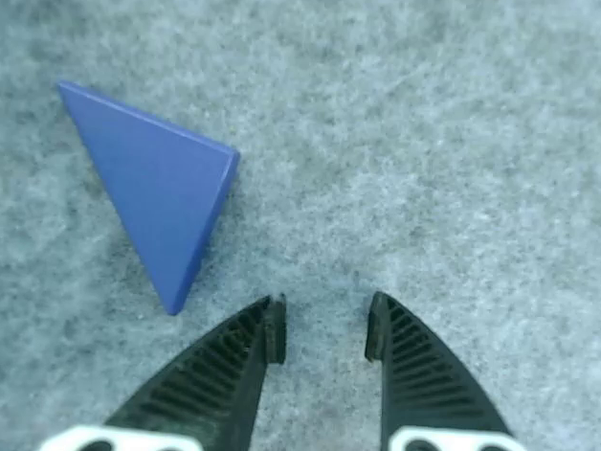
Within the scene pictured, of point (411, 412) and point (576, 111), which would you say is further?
point (576, 111)

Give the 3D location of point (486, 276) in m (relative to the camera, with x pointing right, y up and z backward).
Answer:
(0.051, -0.014, -0.117)

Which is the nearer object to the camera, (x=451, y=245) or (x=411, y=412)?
(x=411, y=412)

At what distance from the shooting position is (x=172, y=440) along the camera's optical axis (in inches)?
2.85

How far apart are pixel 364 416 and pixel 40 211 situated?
10.5 cm

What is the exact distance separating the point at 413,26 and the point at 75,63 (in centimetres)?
8.8

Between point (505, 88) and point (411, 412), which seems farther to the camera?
point (505, 88)

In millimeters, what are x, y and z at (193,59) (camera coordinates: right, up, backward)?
(-28, 43, -113)

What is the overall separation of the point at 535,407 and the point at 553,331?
0.073ft

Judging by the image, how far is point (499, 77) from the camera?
0.366ft

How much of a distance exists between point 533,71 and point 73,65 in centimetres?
12.0

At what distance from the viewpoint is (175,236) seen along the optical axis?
0.357 ft

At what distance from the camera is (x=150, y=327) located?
0.396ft

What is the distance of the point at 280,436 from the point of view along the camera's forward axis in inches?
4.83

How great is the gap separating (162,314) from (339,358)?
5.1 cm

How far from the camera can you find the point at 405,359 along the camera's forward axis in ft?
0.31

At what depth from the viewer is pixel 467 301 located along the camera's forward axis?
0.388 feet

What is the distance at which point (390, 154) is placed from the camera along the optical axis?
0.377 ft

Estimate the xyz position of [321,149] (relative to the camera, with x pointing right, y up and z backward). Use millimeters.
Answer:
(6, 20, -115)

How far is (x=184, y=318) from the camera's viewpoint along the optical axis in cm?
12.0

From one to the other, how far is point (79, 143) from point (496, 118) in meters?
0.11
